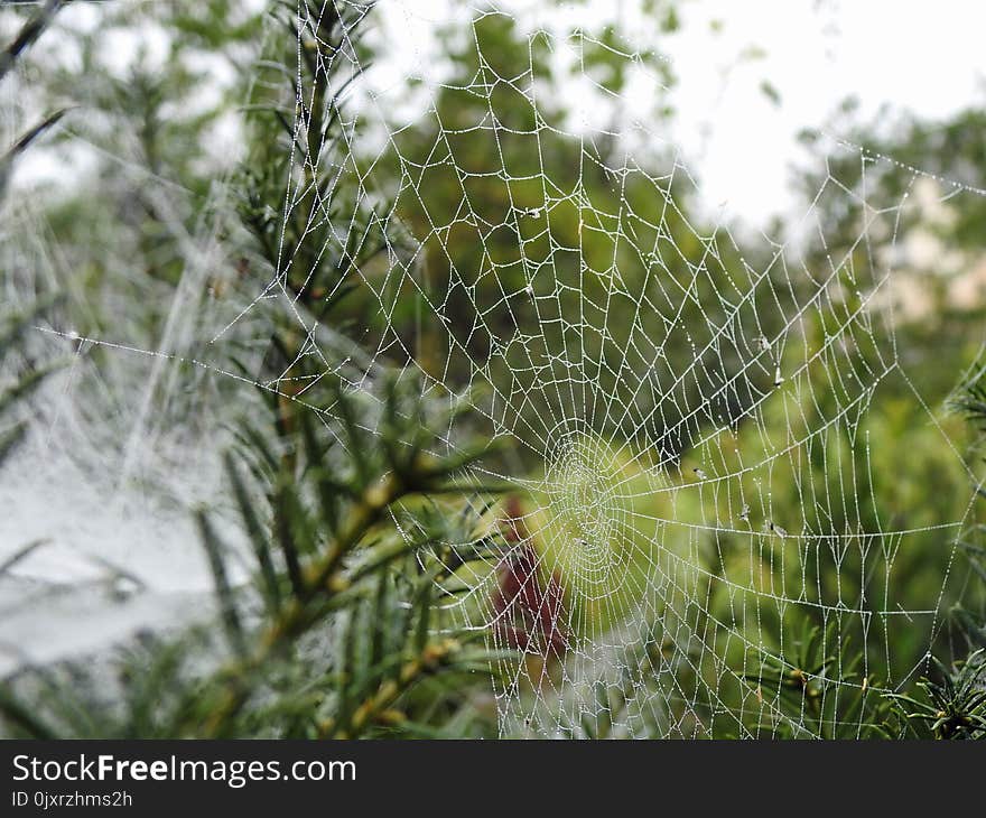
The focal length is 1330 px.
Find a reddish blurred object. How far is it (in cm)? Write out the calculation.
Pixel: (527, 595)
Edge pixels: (507, 499), (543, 658)
Size in pixels = sqrt((543 - 507)^2 + (658 - 499)^2) = 163 px
Physical size: about 8.5 cm
Depth = focal length * physical size / size in pixels = 1330 * 8.5 / 163 = 69.4 cm
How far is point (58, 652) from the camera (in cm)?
36.9
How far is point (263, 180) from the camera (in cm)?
49.0
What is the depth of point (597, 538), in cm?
81.9
